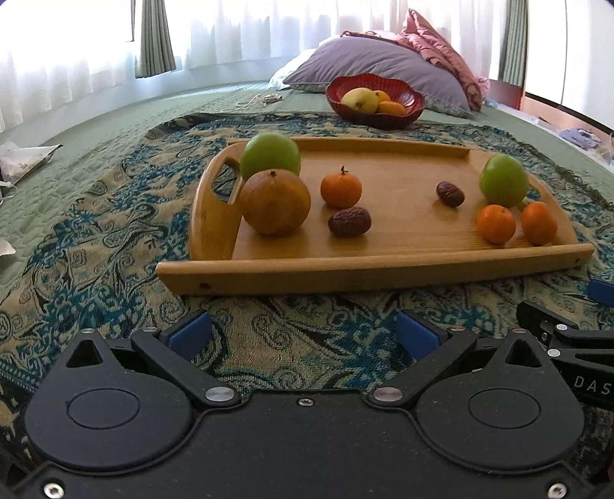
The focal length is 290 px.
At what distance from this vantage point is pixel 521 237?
216 mm

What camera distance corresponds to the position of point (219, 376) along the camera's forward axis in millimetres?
130

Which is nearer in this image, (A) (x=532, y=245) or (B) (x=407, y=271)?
(B) (x=407, y=271)

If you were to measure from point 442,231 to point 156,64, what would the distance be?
1.730 m

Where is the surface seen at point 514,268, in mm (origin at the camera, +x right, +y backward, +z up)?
(158, -174, -20)

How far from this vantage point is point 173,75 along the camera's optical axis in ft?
4.751

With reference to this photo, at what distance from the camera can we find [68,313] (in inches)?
6.02

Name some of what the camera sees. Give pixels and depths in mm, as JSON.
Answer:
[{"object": "tray", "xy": [368, 269], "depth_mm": 163}, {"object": "rough woven cloth rug", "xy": [115, 230], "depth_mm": 242}]

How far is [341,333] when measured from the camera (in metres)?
0.154

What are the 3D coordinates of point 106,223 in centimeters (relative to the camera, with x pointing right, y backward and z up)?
(-21.1, -25.2, 2.0)

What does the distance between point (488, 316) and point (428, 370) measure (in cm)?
12.8

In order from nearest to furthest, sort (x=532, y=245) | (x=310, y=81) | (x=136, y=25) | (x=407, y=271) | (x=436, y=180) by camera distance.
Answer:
1. (x=407, y=271)
2. (x=532, y=245)
3. (x=436, y=180)
4. (x=310, y=81)
5. (x=136, y=25)

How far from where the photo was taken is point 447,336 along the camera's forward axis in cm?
9.0

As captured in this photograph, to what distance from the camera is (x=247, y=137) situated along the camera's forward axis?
1.458 feet

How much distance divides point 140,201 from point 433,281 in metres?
0.289

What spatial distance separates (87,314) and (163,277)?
0.221 feet

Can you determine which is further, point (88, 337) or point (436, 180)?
point (436, 180)

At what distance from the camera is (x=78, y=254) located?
203 millimetres
